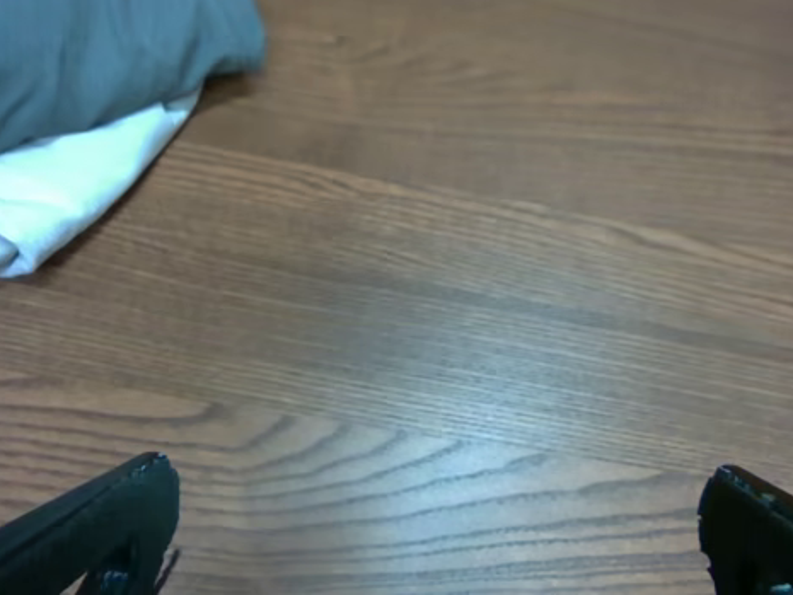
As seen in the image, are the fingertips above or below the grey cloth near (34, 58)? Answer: below
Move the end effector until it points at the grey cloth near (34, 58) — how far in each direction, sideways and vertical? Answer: left 20.6 centimetres / up 5.5 centimetres
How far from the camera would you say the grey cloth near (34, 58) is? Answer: 27.7 centimetres
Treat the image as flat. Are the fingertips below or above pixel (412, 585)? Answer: above
